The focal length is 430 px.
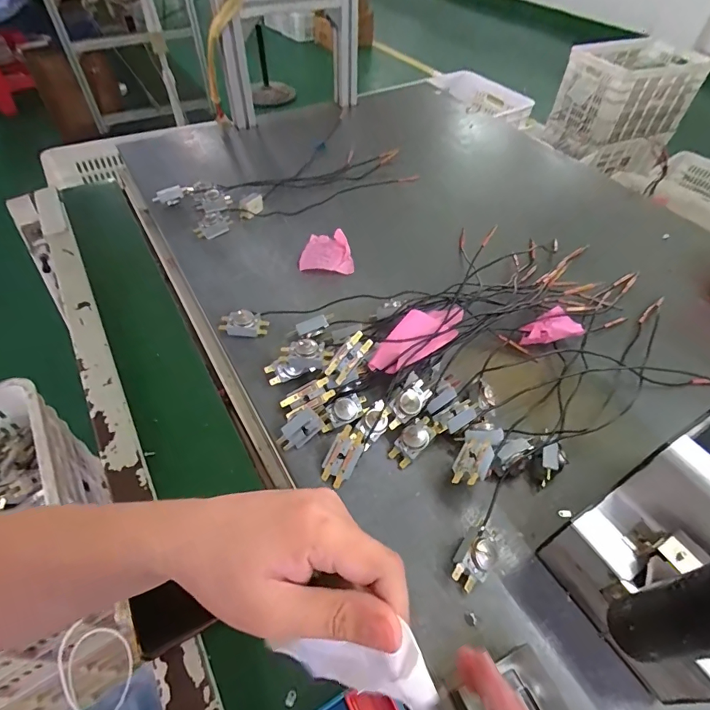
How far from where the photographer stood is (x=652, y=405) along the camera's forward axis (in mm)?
474

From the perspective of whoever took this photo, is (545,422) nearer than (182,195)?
Yes

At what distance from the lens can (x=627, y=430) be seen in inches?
17.55

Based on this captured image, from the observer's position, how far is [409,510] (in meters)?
0.41

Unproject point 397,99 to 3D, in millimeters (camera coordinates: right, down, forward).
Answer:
(102, -607, 1012)

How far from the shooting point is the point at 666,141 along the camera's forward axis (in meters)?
2.00

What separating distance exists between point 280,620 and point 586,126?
7.538 feet

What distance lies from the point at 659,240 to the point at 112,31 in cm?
262.7

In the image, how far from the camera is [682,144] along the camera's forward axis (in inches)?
78.69

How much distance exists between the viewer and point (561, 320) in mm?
529

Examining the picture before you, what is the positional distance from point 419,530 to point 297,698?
0.16 meters

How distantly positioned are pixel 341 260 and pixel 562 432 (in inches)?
14.80

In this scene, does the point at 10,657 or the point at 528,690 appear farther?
the point at 10,657

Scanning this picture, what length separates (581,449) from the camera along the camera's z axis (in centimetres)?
44.0

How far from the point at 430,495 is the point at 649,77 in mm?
2183

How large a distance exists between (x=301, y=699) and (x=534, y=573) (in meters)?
0.22

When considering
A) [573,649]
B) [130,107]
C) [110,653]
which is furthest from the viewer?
[130,107]

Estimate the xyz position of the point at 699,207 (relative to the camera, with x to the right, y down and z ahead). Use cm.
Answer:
(129.5, -55.5, 159.8)

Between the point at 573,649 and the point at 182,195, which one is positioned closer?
the point at 573,649

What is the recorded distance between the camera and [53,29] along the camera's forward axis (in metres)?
1.44

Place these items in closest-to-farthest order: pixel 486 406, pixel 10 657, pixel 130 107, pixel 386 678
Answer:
pixel 386 678
pixel 486 406
pixel 10 657
pixel 130 107

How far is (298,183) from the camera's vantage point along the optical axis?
75.5cm

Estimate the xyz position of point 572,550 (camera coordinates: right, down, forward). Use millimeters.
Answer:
(173, 155, 339)
